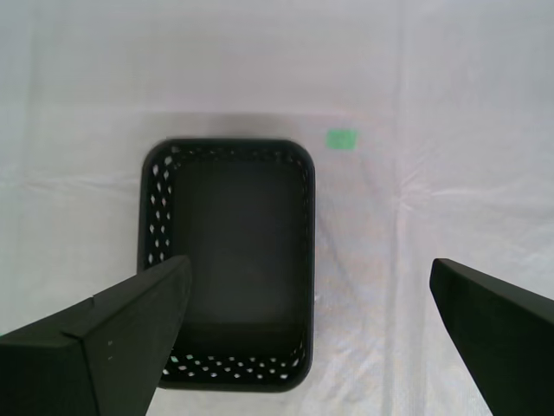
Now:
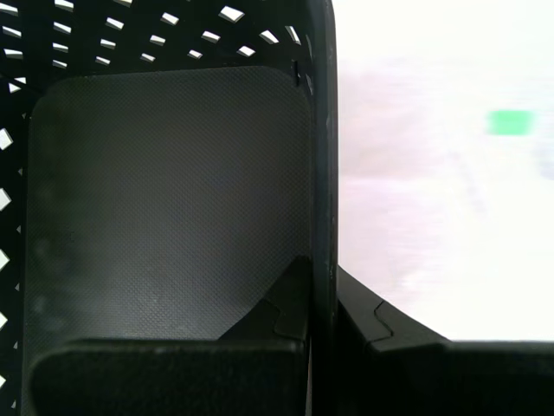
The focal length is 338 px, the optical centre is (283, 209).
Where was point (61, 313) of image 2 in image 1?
out of view
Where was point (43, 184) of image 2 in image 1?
out of view
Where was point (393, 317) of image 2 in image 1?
on the gripper
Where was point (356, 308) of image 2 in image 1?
on the gripper
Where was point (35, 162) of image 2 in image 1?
out of view
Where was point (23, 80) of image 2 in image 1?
out of view
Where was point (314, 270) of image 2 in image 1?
on the gripper
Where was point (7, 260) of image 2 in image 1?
out of view
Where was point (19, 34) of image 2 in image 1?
out of view
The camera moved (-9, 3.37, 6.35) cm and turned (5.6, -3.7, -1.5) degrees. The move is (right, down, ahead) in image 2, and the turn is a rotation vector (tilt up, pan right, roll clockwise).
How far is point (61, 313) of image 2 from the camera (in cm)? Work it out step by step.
In image 1: out of view, so can't triangulate
Depth by eye: about 17.8 cm
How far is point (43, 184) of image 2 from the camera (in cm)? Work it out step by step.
In image 1: out of view, so can't triangulate
Depth by eye: about 18.3 cm
